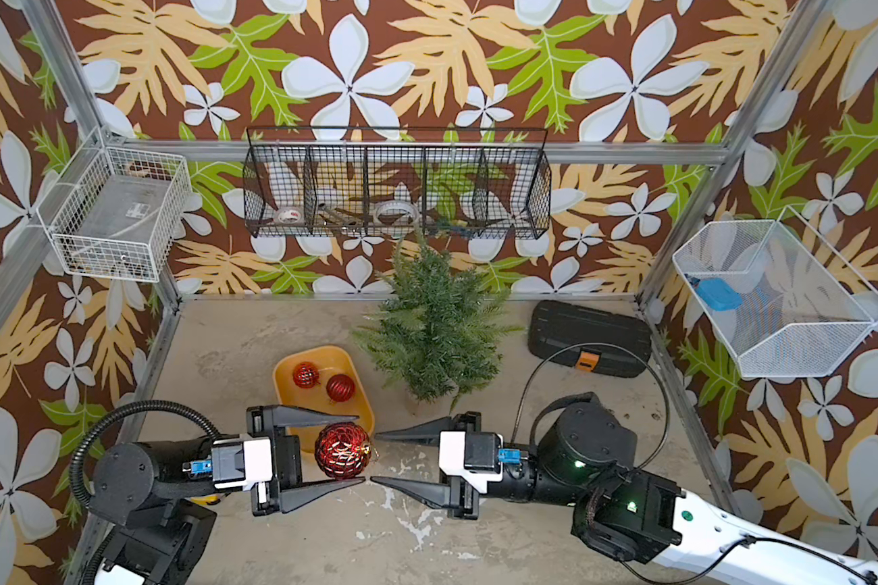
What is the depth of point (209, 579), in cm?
83.0
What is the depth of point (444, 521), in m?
0.886
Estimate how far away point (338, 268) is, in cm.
120.2
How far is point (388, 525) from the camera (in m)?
0.876
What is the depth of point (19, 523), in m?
0.741
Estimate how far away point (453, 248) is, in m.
1.154
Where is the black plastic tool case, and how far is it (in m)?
(556, 328), 1.101 m
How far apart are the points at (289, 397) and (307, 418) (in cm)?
60.0
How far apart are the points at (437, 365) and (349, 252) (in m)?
0.480
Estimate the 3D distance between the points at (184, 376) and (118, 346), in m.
0.143
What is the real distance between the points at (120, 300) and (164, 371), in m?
0.174
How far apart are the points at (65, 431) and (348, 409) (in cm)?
50.8
